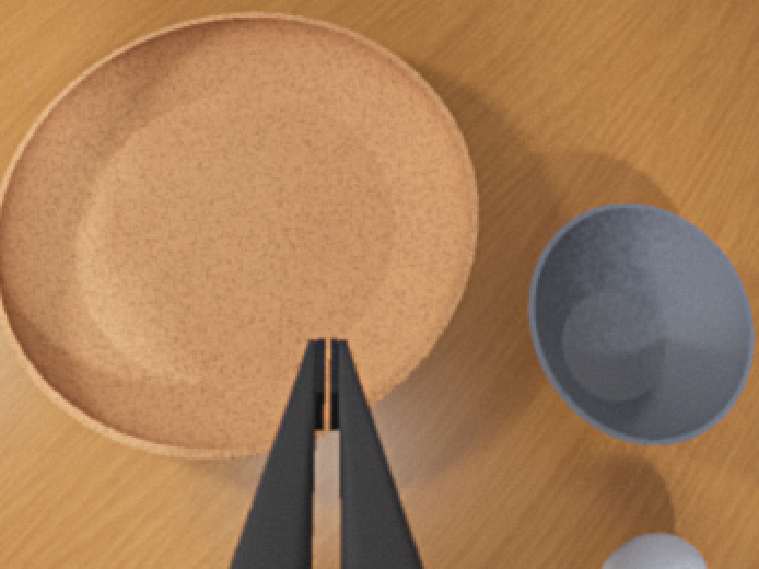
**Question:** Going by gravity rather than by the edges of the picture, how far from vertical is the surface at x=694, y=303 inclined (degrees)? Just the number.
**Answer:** 32

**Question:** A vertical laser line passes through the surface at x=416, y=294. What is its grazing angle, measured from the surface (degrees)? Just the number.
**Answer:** 60

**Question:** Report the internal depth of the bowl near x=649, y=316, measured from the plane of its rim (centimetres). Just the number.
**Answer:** 3

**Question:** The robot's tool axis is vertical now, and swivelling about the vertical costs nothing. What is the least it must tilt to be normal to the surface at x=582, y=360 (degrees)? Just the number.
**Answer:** 0

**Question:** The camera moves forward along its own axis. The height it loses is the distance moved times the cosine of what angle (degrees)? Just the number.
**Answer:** 22

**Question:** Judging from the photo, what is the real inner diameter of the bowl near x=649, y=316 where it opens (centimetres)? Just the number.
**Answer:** 8

